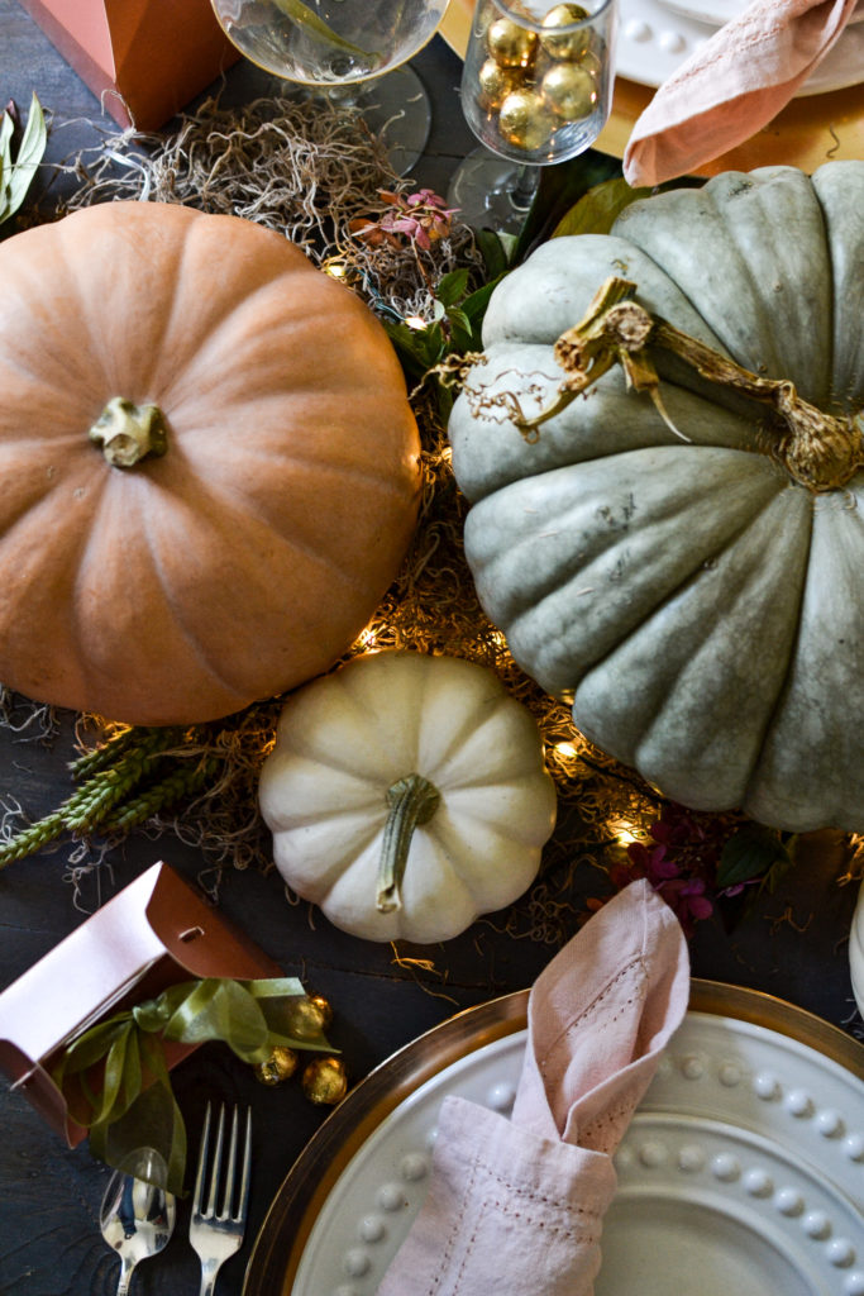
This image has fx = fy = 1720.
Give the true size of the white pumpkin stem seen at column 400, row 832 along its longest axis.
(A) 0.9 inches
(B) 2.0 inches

B

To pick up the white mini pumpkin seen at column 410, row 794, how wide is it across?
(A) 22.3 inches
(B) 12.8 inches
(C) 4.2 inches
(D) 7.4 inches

C

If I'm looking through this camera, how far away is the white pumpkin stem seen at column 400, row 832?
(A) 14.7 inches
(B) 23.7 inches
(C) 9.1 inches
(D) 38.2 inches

B

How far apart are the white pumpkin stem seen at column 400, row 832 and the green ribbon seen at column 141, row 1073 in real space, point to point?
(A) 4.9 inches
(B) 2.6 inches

A

